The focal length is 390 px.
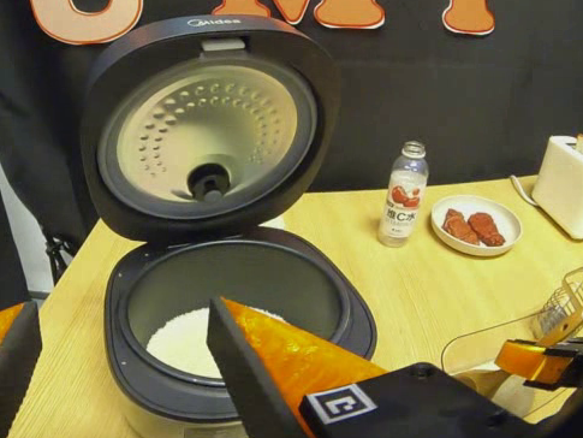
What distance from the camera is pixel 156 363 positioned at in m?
0.271

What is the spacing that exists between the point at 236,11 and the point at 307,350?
721 mm

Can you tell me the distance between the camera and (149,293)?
0.359 m

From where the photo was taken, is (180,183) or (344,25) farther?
(344,25)

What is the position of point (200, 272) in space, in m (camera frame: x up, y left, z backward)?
(-0.067, 0.096, -0.412)

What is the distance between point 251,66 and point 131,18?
1.859 feet

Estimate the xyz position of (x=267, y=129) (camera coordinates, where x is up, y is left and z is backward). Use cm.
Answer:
(9.1, 2.0, -34.4)

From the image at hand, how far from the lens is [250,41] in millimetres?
243

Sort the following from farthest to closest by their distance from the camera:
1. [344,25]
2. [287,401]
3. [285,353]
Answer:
[344,25] → [285,353] → [287,401]

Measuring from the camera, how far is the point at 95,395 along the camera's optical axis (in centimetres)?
36.4

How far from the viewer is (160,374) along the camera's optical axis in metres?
0.270

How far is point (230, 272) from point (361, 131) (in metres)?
0.532

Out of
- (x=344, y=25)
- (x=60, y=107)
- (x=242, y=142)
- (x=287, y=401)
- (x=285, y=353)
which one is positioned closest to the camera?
(x=287, y=401)

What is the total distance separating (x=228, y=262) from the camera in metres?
0.423

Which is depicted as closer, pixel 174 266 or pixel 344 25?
pixel 174 266

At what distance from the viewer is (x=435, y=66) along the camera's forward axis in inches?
29.21

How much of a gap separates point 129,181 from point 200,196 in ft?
0.245

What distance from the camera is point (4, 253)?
3.085 feet

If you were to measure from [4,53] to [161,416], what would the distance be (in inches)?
38.41

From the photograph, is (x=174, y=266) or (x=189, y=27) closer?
(x=189, y=27)

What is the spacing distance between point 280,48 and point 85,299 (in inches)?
18.65

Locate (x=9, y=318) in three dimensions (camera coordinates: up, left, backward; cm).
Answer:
(-4.7, 9.3, -10.6)

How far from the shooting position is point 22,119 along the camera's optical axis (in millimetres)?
795
